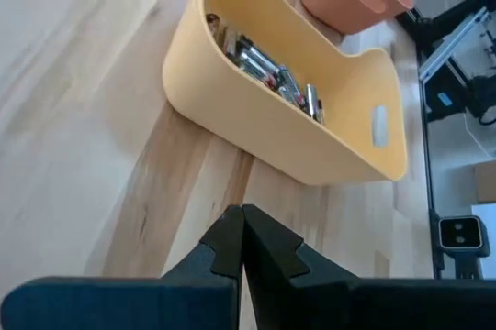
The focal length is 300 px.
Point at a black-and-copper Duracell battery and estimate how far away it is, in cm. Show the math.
Pixel: (287, 82)
Endpoints: (280, 66), (302, 108)
Size in pixels = √((302 - 280)² + (108 - 66)²) = 47 px
Physical size ≈ 4.7 cm
Distance = focal length · physical size / size in pixels = 300 · 4.7 / 47 = 30.0 cm
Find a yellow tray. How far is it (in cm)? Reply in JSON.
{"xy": [329, 154], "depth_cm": 20.3}
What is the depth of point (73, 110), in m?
0.179
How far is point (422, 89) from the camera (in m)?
0.561
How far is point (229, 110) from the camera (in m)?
0.187
